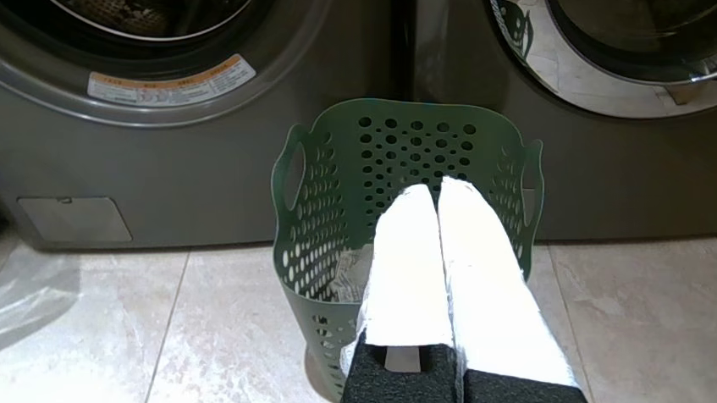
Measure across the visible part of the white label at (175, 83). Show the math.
True size ~ 25.0 cm
Opposite edges: (89, 94), (255, 74)
Apparent size = sqrt((255 - 89)**2 + (94 - 74)**2) = 167 px
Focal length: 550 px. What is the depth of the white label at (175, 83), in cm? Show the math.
Distance from the camera = focal length * true size / apparent size = 550 * 25.0 / 167 = 82.3 cm
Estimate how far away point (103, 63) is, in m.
0.810
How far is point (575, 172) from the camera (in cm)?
93.8
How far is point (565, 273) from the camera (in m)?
1.028
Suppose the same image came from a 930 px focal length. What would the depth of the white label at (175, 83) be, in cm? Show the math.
Distance from the camera = focal length * true size / apparent size = 930 * 25.0 / 167 = 139.2 cm
